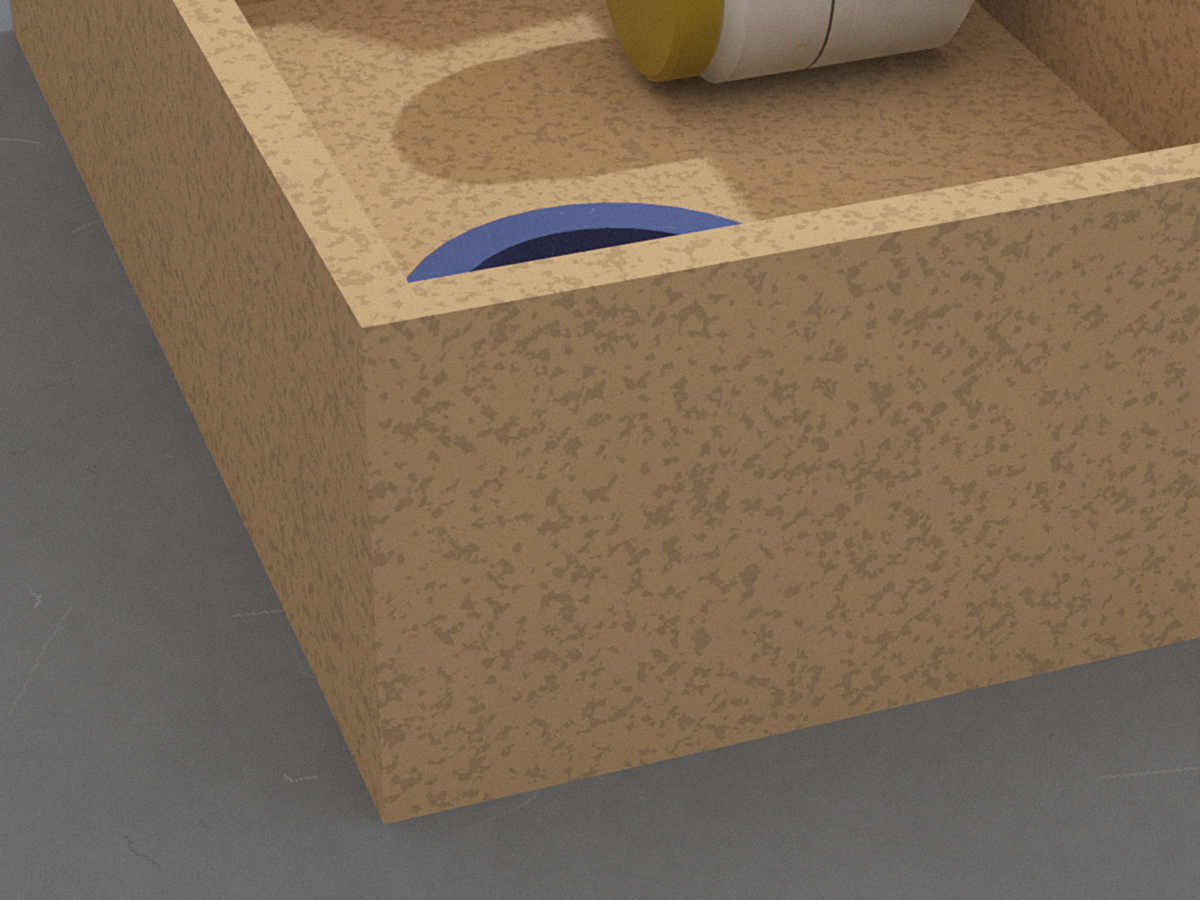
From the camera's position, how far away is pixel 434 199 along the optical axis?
2.799 ft

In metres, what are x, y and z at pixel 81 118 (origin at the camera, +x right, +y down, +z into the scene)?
(-0.143, -0.092, 0.849)

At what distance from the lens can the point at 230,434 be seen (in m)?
0.721

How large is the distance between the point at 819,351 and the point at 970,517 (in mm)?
61

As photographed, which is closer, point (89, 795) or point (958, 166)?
point (89, 795)

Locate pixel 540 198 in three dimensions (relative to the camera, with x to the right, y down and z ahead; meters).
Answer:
(-0.017, -0.070, 0.854)

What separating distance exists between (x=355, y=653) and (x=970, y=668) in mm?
137

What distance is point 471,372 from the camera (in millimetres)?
583

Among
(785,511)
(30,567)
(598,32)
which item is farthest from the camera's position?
(598,32)

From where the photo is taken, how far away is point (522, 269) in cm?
58.8

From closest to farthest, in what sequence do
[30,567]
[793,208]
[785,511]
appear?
[785,511] → [30,567] → [793,208]

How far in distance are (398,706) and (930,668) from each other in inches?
4.79

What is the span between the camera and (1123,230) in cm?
62.1

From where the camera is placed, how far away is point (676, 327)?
23.41 inches

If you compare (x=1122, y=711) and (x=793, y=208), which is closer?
(x=1122, y=711)

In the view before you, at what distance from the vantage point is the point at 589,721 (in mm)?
640

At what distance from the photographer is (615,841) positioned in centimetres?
63.1

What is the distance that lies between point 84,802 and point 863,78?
14.99 inches

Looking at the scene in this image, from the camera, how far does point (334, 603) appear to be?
64.2 cm

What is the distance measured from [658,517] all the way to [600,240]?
13.5 cm

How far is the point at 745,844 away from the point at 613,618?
0.054 m

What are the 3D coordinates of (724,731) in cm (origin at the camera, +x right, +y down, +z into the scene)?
(2.7, 6.0, 65.5)

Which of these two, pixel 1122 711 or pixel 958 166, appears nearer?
pixel 1122 711
